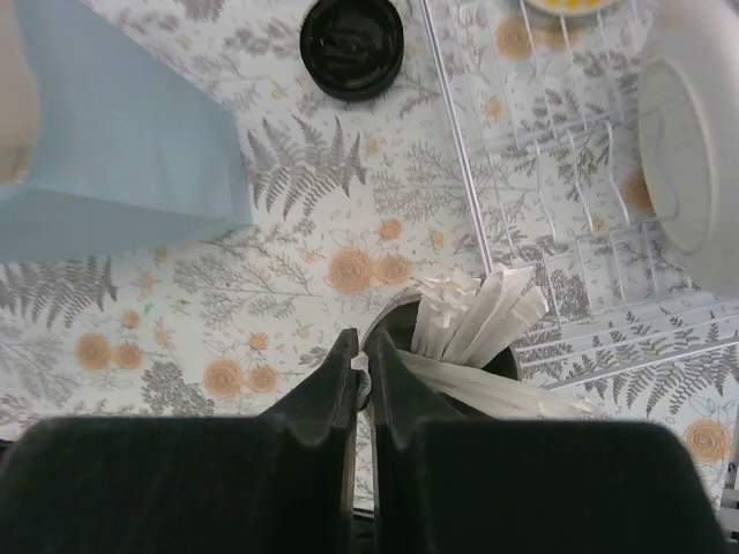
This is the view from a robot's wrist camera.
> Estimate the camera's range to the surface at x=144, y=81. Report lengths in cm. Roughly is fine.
I'd estimate 29 centimeters.
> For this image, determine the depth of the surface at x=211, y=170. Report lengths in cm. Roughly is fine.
Roughly 37 centimeters.
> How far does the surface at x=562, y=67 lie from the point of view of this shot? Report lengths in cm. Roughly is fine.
It's about 41 centimeters away.
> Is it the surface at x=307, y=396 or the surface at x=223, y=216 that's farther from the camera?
The surface at x=223, y=216 is more distant.
